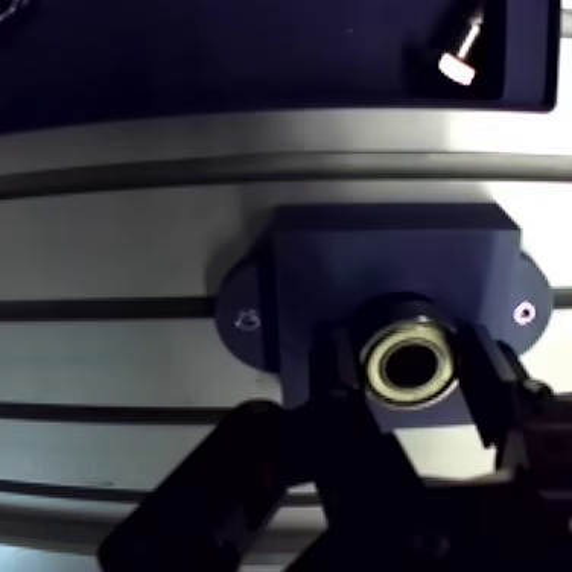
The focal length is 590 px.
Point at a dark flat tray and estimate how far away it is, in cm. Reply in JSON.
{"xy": [200, 63], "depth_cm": 16.2}
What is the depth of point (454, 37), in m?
0.151
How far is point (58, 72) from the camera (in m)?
0.161
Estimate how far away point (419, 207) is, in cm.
18.3
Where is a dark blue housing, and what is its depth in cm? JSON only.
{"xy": [381, 266], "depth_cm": 17.3}
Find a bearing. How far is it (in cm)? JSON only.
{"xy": [411, 365], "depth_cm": 17.8}
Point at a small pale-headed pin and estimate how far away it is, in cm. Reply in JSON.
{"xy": [463, 49], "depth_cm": 14.8}
